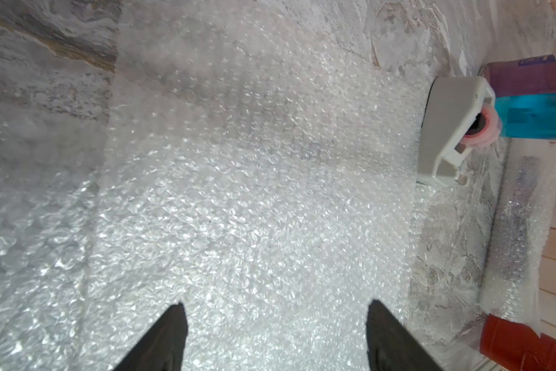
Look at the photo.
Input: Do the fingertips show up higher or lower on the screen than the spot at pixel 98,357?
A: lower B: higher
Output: B
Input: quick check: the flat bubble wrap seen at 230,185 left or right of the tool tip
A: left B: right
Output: A
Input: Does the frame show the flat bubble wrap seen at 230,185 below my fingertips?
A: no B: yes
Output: A
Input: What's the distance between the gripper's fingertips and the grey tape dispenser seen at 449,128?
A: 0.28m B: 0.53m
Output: A
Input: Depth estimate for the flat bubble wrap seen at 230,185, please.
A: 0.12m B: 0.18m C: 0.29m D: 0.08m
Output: B
